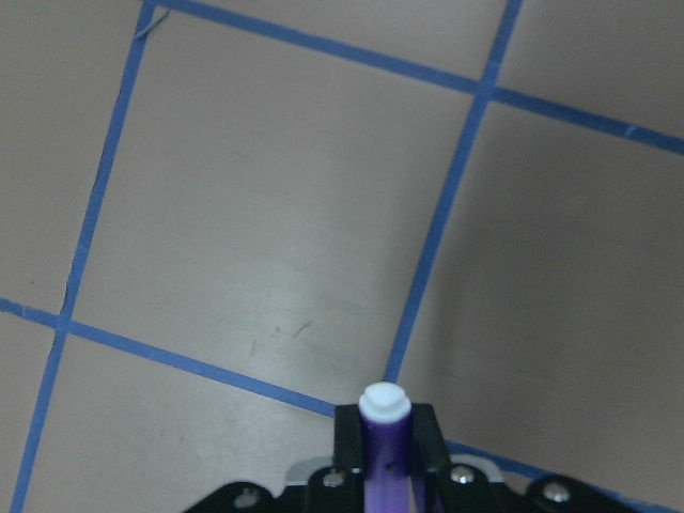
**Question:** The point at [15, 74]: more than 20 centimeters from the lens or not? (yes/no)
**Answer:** yes

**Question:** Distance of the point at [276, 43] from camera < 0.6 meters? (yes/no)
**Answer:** yes

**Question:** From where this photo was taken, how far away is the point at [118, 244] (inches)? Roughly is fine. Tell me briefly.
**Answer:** The point at [118, 244] lies at roughly 14 inches from the camera.

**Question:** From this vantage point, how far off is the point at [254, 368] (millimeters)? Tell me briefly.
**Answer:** The camera is separated from the point at [254, 368] by 357 millimeters.

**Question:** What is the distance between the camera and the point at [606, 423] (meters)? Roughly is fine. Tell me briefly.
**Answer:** Along the camera's viewing axis, the point at [606, 423] is 0.34 meters out.

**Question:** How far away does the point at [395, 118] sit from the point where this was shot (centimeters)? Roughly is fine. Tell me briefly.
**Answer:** Relative to the camera, the point at [395, 118] sits at a depth of 34 centimeters.

